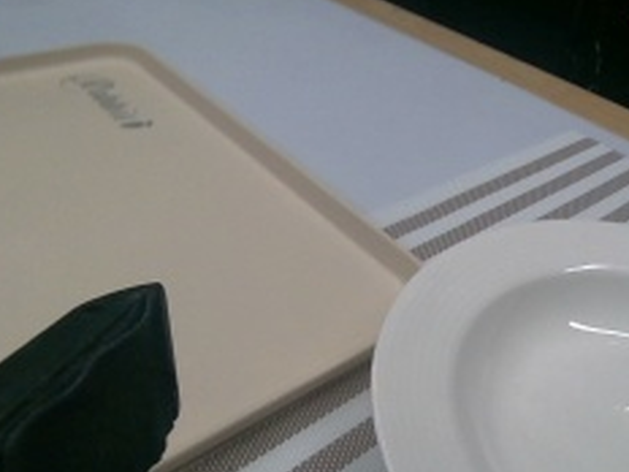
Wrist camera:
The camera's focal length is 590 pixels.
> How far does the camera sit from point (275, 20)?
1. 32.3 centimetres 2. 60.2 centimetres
2
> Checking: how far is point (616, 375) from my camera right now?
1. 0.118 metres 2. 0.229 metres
2
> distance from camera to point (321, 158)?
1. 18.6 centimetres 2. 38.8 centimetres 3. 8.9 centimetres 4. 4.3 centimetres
2
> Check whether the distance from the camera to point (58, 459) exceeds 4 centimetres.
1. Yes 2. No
1
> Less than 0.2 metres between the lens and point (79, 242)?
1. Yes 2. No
2
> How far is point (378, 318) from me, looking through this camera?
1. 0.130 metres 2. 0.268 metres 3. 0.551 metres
2
